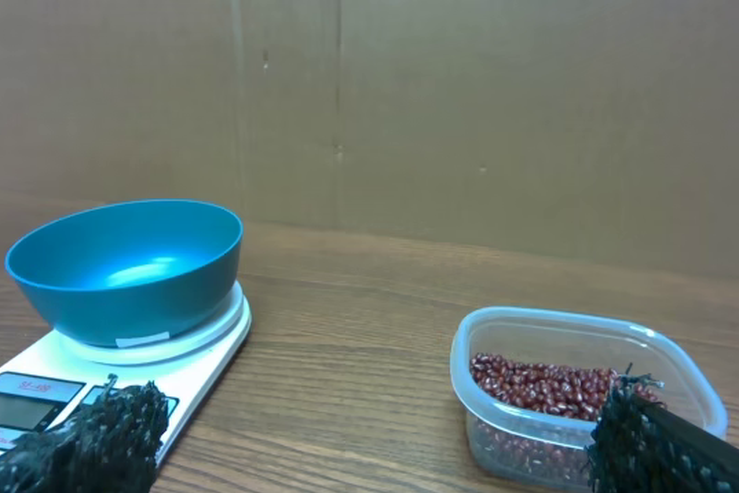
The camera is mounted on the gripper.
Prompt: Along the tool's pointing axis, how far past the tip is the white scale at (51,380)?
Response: Approximately 17.8 cm.

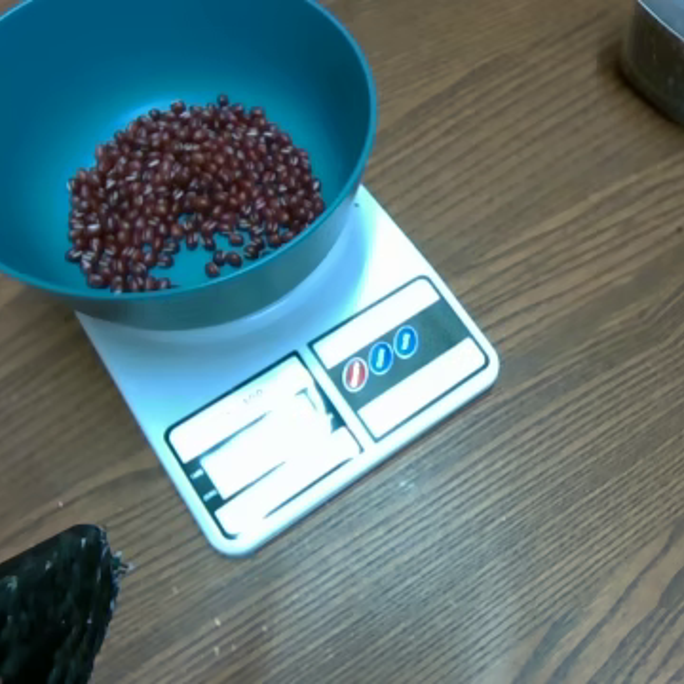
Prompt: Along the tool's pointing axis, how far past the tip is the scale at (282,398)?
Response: Approximately 16.5 cm.

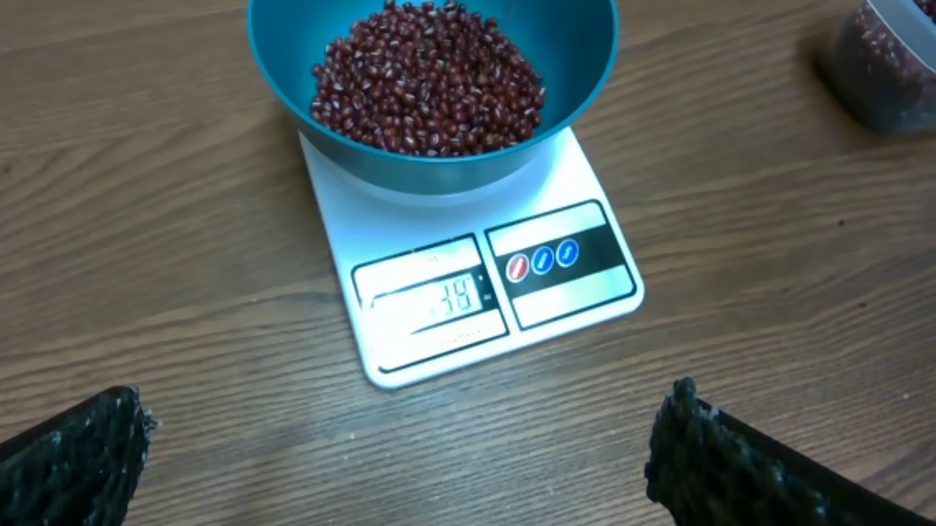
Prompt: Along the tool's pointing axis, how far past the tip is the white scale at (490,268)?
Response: Approximately 17.2 cm.

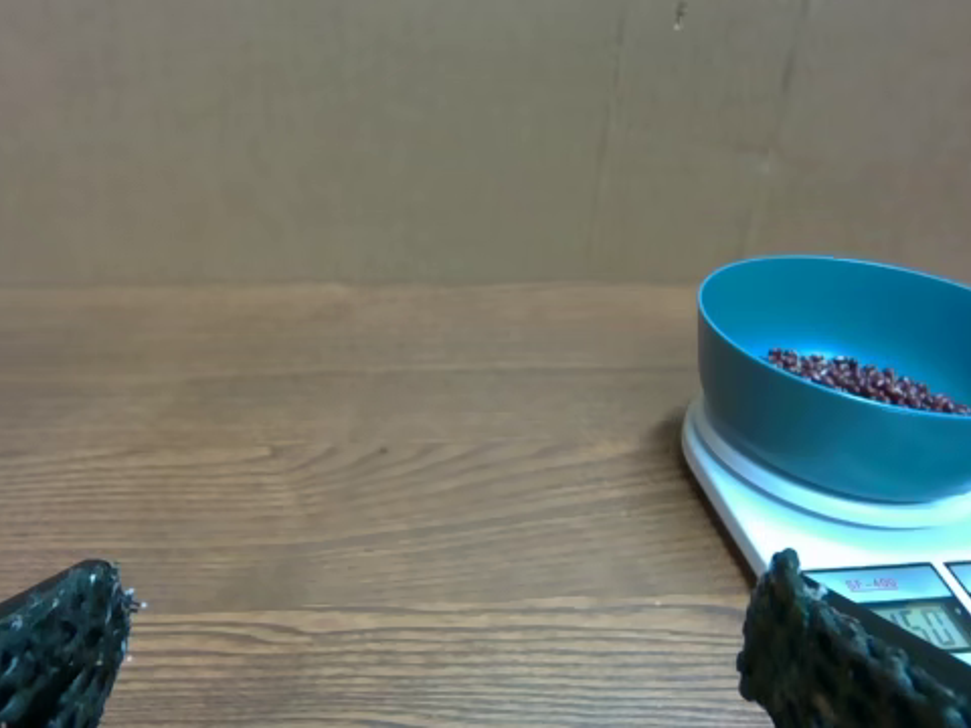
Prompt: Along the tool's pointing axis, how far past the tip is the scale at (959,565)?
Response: Approximately 15.3 cm.

